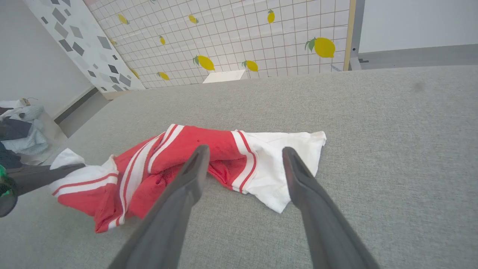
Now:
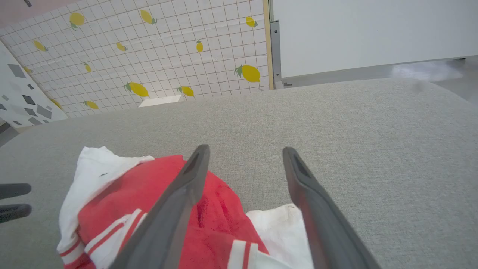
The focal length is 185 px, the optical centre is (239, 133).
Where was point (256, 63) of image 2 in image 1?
[333, 36]
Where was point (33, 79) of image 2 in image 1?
[117, 50]
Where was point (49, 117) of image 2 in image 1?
[129, 85]
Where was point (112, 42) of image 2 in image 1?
[185, 14]
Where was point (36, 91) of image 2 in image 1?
[119, 62]
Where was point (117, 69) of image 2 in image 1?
[187, 42]
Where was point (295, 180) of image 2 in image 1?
on the gripper
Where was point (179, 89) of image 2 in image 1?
[244, 63]
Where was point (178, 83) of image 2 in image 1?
[243, 57]
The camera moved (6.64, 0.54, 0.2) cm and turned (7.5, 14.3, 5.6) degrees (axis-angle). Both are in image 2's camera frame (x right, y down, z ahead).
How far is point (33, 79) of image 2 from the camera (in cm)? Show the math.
Same point in image 1: (117, 50)
Lens distortion: too large to triangulate
Estimated depth ≈ 95.3 cm
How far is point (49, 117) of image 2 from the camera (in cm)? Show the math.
Same point in image 1: (129, 85)
Lens distortion: too large to triangulate
Estimated depth ≈ 112.8 cm
